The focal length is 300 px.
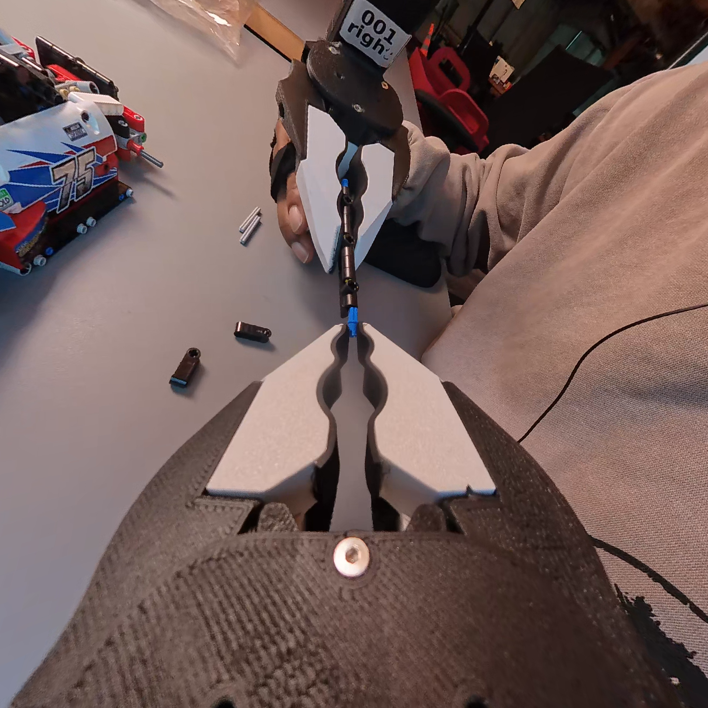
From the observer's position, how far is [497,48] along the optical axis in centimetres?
402.5

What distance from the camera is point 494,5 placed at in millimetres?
4040

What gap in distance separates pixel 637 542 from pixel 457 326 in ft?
0.617

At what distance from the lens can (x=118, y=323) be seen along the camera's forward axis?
164mm

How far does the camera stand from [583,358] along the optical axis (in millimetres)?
195

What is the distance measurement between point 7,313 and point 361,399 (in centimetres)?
19.7

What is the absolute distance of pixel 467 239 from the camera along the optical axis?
1.284ft

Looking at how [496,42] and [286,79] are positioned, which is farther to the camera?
[496,42]

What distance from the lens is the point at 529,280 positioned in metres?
0.252

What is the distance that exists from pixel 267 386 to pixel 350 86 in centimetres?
21.3

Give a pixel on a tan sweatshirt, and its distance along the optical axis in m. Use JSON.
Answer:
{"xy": [574, 268], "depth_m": 0.224}

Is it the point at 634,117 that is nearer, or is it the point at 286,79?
the point at 286,79

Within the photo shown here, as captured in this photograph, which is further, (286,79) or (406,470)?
(286,79)

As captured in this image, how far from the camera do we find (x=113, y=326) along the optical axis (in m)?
0.162

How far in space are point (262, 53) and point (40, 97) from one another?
1.481 ft

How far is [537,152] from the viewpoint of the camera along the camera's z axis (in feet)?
1.026

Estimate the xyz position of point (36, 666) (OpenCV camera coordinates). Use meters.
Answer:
(-0.105, 0.103, 0.098)

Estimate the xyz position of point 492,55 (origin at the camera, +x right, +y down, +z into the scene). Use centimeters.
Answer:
(180.8, -389.3, 387.9)
